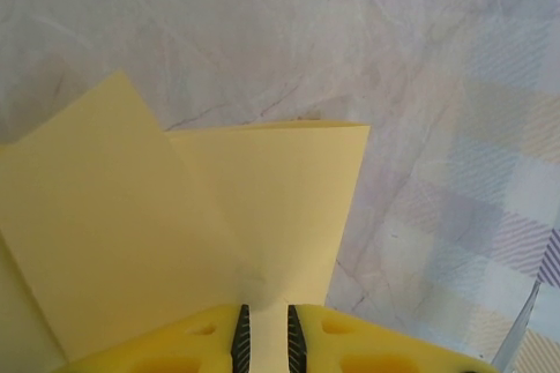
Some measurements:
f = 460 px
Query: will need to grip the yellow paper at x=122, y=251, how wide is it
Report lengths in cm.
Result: 2.6
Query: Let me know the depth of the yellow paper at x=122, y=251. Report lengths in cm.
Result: 6.6
